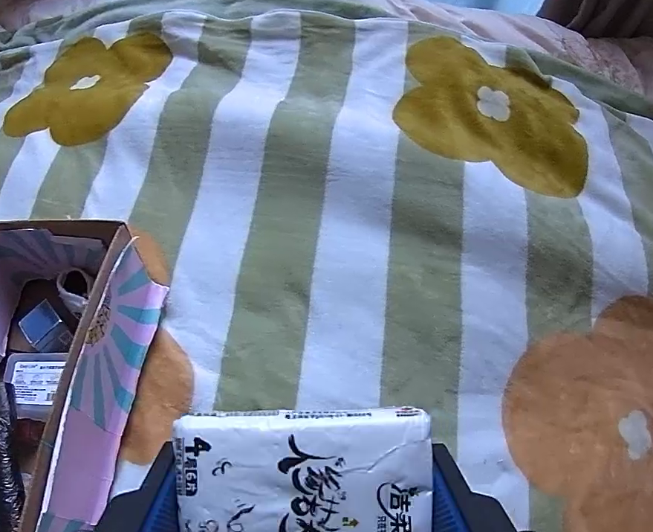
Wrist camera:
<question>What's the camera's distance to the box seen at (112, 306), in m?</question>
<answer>Looks like 0.323m.</answer>
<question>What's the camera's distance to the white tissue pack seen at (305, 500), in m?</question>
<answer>Looks like 0.091m.</answer>
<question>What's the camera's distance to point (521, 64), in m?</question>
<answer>Looks like 0.552m.</answer>
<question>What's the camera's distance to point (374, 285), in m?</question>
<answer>Looks like 0.414m.</answer>
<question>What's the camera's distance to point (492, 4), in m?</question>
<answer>Looks like 0.851m.</answer>
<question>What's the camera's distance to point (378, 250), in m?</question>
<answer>Looks like 0.431m.</answer>
